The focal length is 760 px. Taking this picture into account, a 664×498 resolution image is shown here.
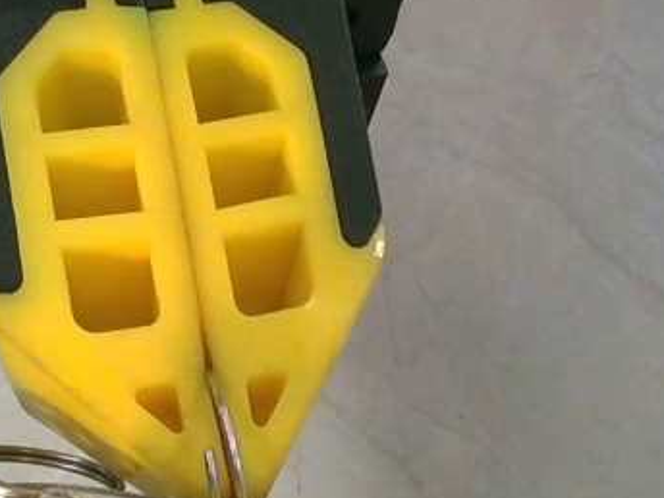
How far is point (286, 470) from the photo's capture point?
31.5 cm

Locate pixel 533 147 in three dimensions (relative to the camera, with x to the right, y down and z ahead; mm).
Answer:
(123, -63, 495)

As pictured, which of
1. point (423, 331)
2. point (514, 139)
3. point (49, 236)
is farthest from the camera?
point (514, 139)

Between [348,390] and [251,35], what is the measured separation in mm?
266

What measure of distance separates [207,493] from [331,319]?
0.03m

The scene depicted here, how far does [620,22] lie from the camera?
62.4cm

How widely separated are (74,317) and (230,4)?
0.148 feet

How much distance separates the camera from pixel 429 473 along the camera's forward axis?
1.058ft

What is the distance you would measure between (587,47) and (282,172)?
54.7 centimetres

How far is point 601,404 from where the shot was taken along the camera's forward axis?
359mm

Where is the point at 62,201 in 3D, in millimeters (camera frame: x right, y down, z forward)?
(-33, -6, 91)

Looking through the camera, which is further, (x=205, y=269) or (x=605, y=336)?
(x=605, y=336)

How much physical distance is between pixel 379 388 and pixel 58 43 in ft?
0.92

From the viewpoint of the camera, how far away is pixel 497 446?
1.103 ft

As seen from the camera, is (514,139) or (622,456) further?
(514,139)

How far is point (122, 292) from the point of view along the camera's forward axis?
0.303 feet

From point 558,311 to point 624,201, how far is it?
10.5cm

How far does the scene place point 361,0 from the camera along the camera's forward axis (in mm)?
141

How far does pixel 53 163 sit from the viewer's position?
8.7cm

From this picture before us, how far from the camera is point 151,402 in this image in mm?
88

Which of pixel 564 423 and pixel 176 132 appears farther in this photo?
pixel 564 423

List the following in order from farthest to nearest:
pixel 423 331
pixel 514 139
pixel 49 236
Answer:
pixel 514 139, pixel 423 331, pixel 49 236

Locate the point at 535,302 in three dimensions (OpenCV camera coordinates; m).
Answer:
(0.101, 0.027, 0.400)
